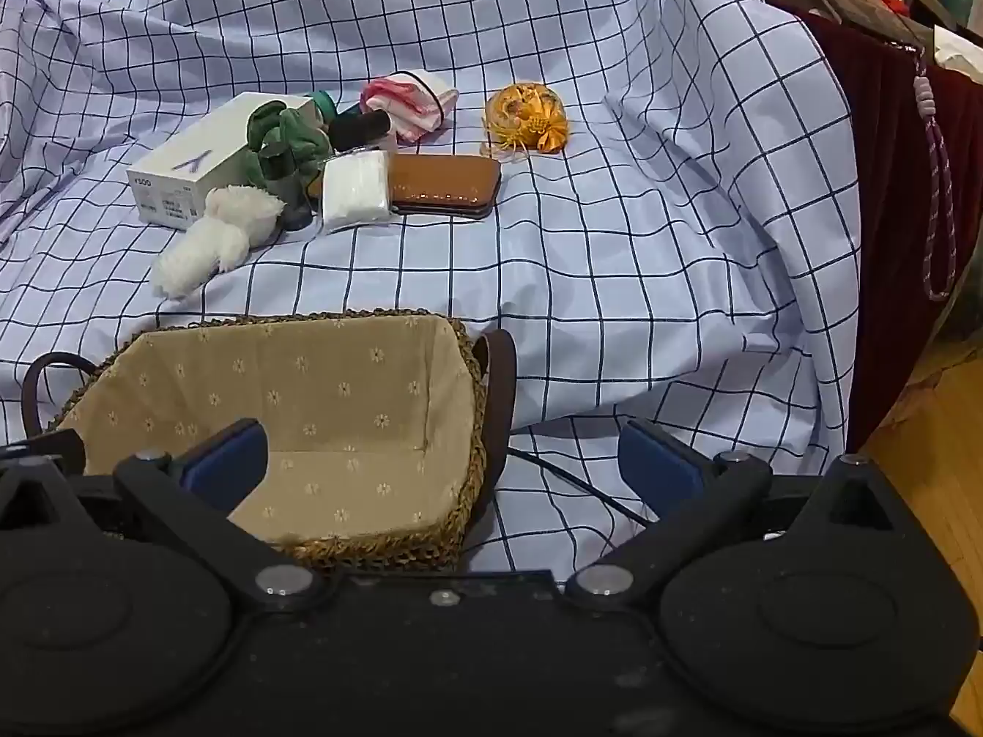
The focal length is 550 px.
Estimate depth: the dark bottle. I need it in cm. 40.2
Which of the dark red cloth and the brown wallet is the camera farther from? brown wallet
I need the actual distance from the white fluffy toy at pixel (218, 236) to the white packet at pixel (355, 189), not the on-screen one. I need it in cm. 10.9
Compute the norm of the vector from the white box at pixel (207, 163) to the dark red cloth at pixel (910, 189). I need it in cm. 54.0
